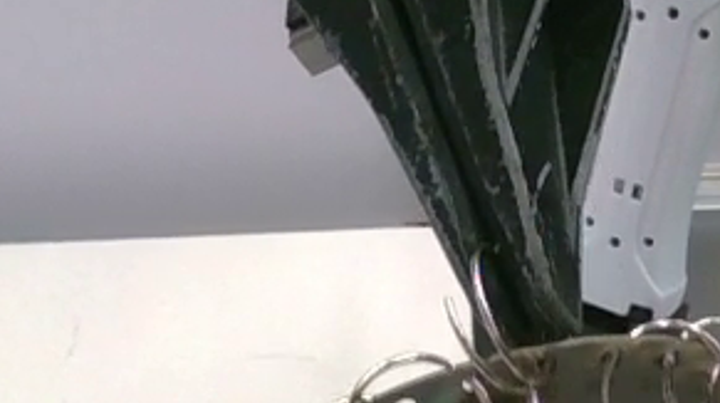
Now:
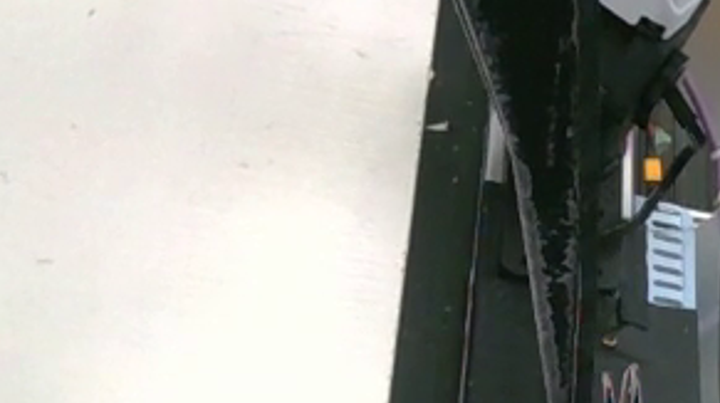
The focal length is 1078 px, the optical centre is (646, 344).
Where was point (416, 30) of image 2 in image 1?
hidden
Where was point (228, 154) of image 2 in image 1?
out of view
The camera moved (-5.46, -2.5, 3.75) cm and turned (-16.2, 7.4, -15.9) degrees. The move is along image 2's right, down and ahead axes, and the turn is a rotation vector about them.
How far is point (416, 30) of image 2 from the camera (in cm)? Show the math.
Same point in image 1: hidden, so can't triangulate
Estimated depth ≈ 63.2 cm
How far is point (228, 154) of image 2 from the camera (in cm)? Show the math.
Same point in image 1: out of view, so can't triangulate
Estimated depth ≈ 55.7 cm
